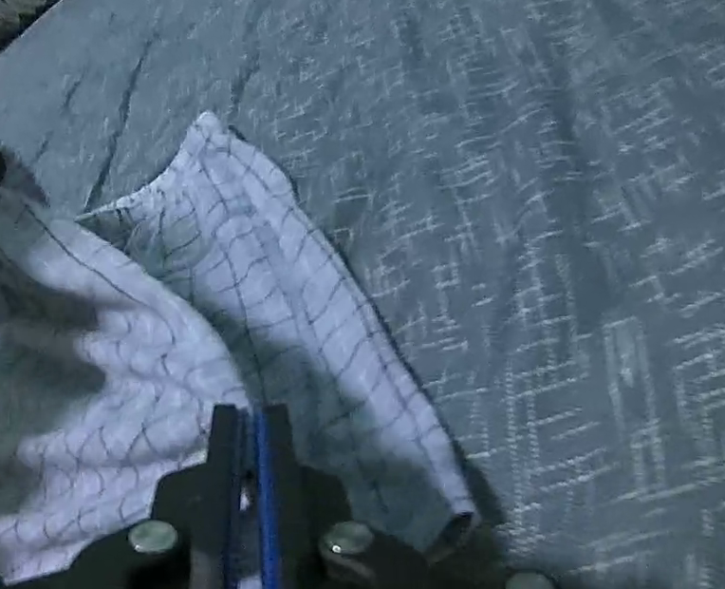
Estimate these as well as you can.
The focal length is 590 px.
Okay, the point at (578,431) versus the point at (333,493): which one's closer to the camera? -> the point at (333,493)
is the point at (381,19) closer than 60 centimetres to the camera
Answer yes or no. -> yes
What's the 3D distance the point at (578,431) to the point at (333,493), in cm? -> about 7.2 centimetres
